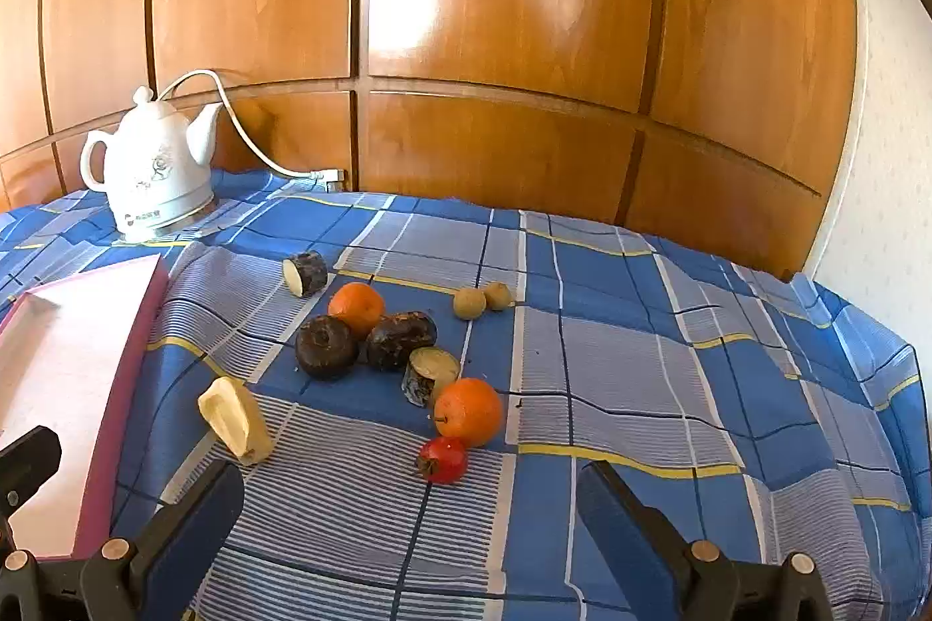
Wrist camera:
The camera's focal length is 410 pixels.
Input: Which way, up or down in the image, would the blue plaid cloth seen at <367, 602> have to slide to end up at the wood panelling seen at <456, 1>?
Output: up
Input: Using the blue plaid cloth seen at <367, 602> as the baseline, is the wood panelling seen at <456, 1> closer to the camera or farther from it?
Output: farther
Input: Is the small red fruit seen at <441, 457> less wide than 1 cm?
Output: No.
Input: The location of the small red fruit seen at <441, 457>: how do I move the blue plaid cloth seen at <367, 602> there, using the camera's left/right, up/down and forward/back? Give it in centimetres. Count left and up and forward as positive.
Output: (-3.5, +5.3, +5.4)
